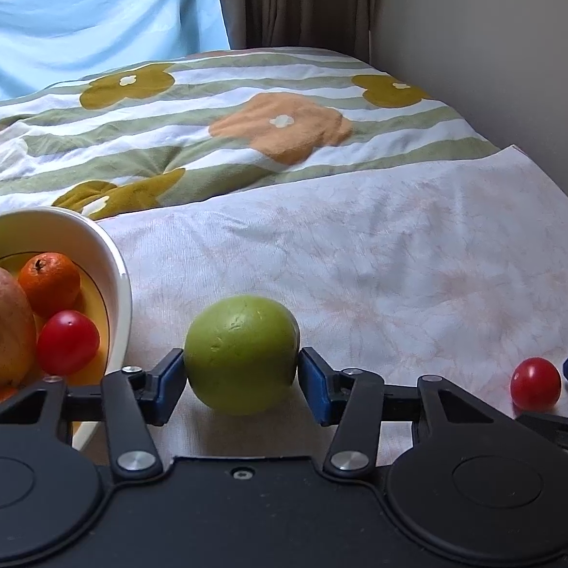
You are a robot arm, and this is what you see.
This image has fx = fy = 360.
1. Could you estimate how far the red tomato is from the camera?
157 mm.
2. distance camera the pale cloth
214 mm.
3. Need the closer of the flowered quilt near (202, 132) and the bowl to the camera.
The bowl.
4. Which is closer: the green apple, the tangerine?
The green apple.
5. Width across the green apple, please.
43 mm.
